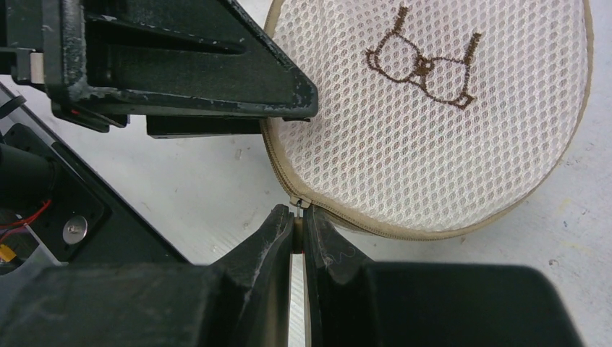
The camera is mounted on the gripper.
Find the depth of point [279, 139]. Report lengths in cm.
Approximately 14.7 centimetres.
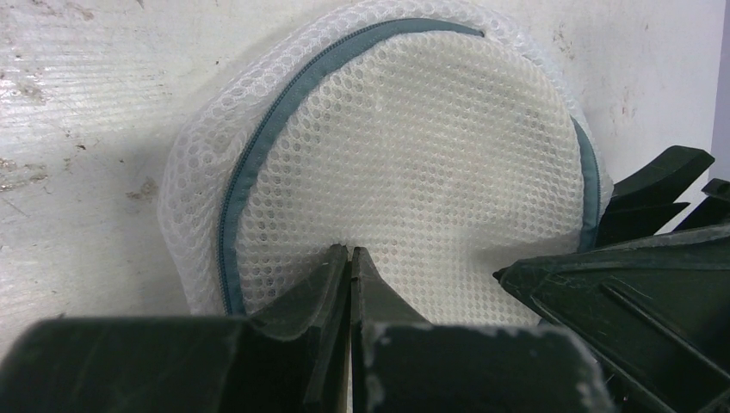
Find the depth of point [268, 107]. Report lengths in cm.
Approximately 12.5 centimetres.
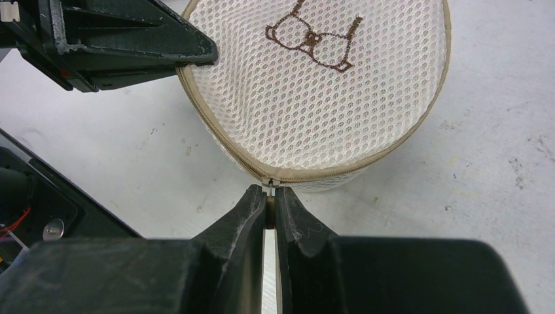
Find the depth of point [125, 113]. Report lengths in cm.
Approximately 38.1 centimetres.
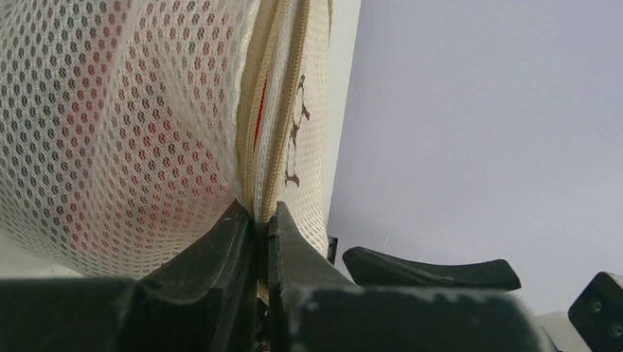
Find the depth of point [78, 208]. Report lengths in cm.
Approximately 14.0 centimetres.
